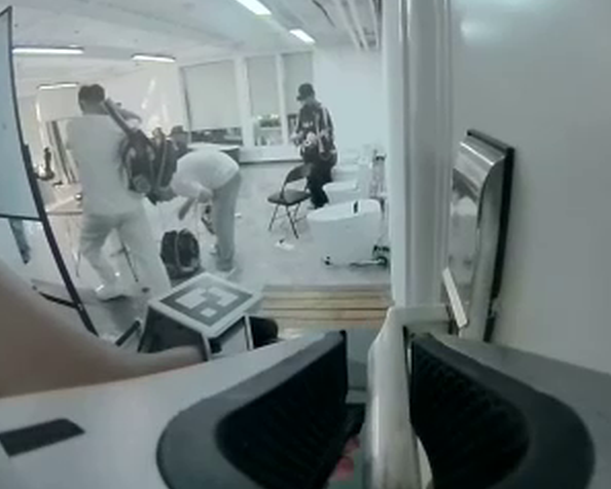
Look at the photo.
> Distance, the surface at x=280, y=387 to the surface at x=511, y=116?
13.8 cm
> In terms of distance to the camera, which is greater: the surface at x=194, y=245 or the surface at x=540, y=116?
the surface at x=194, y=245
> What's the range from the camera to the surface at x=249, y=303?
23.9 cm
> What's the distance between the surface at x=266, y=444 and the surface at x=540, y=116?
13.8 cm
